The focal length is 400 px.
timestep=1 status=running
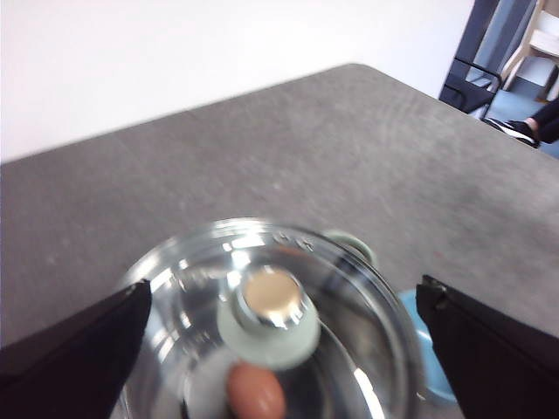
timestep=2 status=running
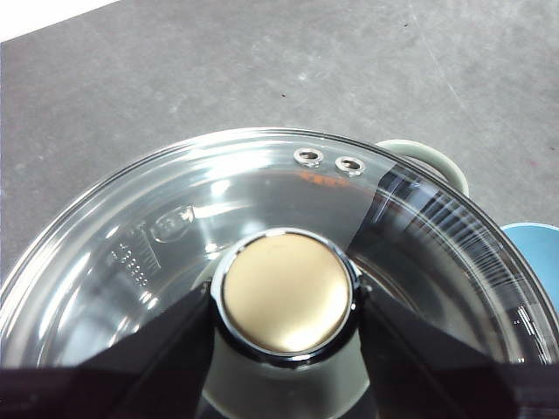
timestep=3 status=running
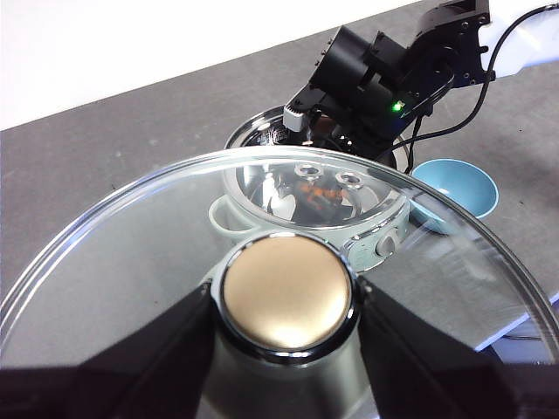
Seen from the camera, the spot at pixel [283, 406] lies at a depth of 11.4 centimetres.
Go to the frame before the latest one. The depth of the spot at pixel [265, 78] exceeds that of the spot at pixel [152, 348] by 37.9 centimetres.
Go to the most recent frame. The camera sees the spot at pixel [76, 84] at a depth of 79.7 centimetres.
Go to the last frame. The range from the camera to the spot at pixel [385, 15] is 102.9 centimetres.
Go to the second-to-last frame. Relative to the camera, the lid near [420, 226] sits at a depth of 21.2 centimetres.
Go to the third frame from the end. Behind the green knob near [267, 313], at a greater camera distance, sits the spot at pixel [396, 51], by 95.7 centimetres.
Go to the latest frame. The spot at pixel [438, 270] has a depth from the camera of 48.9 centimetres.
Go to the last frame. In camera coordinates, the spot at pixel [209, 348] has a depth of 11.3 centimetres.
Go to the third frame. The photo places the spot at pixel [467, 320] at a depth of 43.7 centimetres.
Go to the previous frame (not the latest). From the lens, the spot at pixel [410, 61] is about 49.2 centimetres away.
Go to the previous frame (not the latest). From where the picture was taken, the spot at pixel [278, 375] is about 10.8 centimetres away.
